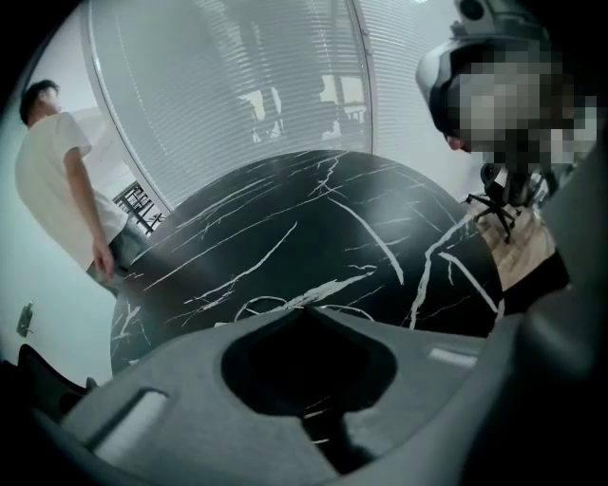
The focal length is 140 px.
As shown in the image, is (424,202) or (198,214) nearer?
(424,202)

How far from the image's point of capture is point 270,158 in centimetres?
51.8

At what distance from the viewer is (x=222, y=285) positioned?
169 mm

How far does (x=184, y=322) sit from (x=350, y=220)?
0.875 ft

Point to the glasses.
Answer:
(259, 304)

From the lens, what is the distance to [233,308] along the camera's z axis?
0.146m

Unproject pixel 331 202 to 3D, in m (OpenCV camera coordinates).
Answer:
(0.048, -0.065, 0.240)

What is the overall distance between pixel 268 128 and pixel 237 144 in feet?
0.460

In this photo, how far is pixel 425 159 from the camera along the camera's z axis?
0.696 metres

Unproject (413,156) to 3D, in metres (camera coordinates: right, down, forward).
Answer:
(0.669, -0.510, 0.670)

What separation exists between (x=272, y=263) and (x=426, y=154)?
1.118 metres

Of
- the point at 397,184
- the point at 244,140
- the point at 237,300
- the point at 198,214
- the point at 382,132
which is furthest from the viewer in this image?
the point at 382,132

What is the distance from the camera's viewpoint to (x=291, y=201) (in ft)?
0.871

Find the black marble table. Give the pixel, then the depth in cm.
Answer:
(285, 218), 23.4 cm

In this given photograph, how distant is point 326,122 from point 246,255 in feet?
2.059

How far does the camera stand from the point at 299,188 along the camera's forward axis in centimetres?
29.4

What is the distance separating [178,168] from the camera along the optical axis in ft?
1.577

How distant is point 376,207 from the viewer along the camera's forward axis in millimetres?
210

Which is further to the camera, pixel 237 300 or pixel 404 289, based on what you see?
pixel 237 300
